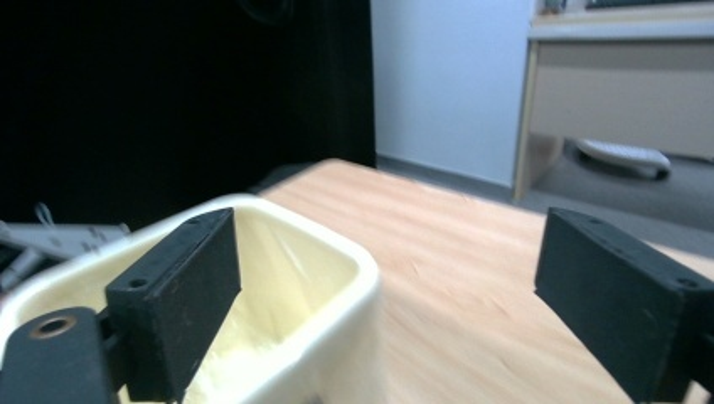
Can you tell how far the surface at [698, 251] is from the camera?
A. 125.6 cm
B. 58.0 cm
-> A
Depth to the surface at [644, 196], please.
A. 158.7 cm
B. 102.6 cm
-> A
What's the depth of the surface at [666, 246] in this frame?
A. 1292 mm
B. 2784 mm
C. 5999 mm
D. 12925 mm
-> A
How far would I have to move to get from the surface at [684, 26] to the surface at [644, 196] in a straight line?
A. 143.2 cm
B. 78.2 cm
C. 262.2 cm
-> B
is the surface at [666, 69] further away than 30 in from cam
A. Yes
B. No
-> A
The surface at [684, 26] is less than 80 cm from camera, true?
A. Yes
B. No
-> B
